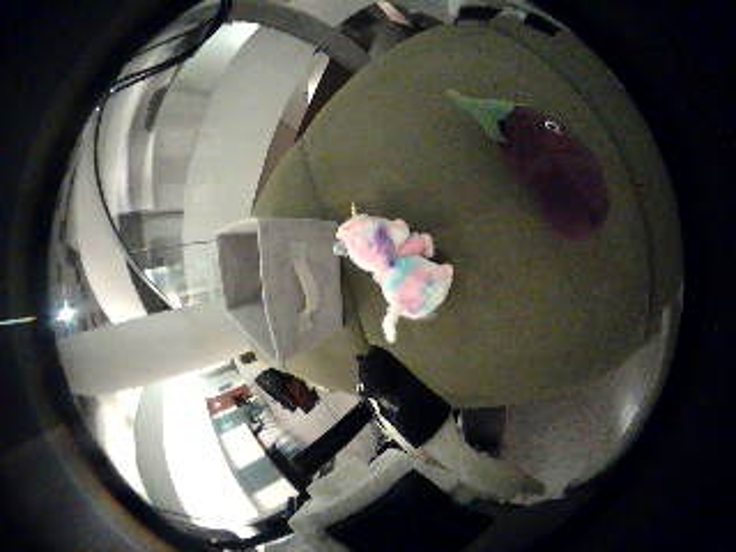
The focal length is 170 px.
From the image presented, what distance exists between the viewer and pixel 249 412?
11.173 feet

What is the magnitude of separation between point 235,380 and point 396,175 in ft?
28.20

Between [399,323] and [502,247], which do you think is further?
[399,323]

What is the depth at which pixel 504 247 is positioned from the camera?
7.03 inches

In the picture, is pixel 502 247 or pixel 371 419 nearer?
pixel 502 247

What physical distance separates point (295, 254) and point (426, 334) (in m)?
0.24

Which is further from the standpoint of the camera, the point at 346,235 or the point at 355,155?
the point at 355,155

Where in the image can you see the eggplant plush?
(553, 166)

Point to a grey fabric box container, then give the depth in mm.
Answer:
[288,277], 255 mm

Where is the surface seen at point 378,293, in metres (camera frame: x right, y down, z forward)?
(0.023, 0.037, 0.307)

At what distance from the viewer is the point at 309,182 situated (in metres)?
0.38

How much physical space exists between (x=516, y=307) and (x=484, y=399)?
173mm

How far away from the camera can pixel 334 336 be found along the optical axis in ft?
1.33

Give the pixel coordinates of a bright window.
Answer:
(173,465)

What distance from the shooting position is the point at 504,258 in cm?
18.0

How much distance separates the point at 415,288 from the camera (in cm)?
16.5

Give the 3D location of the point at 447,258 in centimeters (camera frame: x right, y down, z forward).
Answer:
(11.1, -1.9, 22.4)

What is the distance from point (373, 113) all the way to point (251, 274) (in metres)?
0.53

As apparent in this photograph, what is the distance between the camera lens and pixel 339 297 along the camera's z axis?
352mm

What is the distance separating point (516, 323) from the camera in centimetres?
17.8
